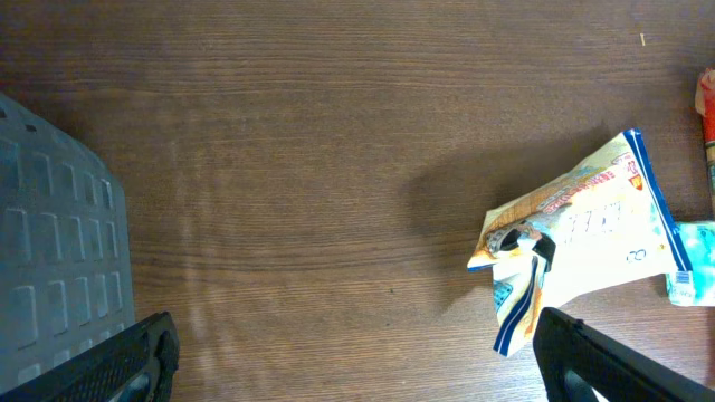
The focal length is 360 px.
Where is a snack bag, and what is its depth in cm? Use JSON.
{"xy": [582, 238], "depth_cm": 29.8}
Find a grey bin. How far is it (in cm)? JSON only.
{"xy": [65, 271], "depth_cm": 21.3}
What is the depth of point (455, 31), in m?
0.357
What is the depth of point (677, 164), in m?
0.362
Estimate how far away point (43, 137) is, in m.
0.216
